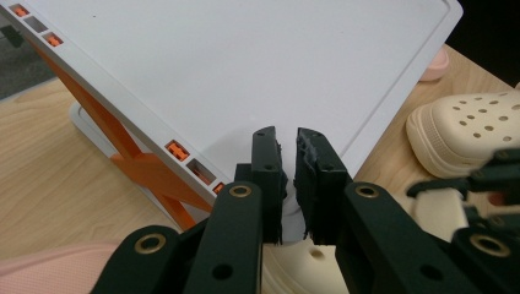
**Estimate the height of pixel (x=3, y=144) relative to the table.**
Its height is 0.000 meters.

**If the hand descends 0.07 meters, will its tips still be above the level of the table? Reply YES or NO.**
YES

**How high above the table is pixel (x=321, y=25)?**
Its height is 0.171 meters.

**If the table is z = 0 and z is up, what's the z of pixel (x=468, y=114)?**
Its height is 0.064 meters.

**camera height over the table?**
It's 0.268 meters up.

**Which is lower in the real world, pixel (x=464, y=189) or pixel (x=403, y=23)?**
It's pixel (x=464, y=189).

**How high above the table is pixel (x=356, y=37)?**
It's 0.170 meters up.

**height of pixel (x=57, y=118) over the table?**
Its height is 0.000 meters.

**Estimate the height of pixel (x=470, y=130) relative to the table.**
It's 0.064 meters up.

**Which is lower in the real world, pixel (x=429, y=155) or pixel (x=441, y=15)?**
It's pixel (x=429, y=155).

